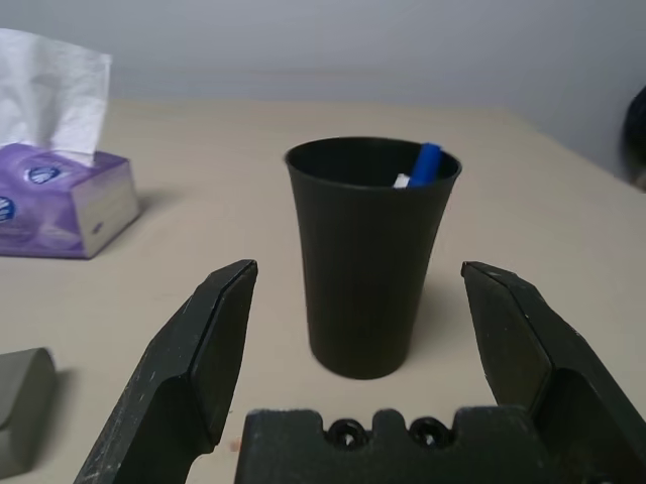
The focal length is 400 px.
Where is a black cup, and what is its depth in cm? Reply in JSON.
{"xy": [368, 231], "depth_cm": 16.6}
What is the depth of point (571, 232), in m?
0.380
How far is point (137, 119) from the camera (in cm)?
81.7
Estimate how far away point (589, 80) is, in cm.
129.9
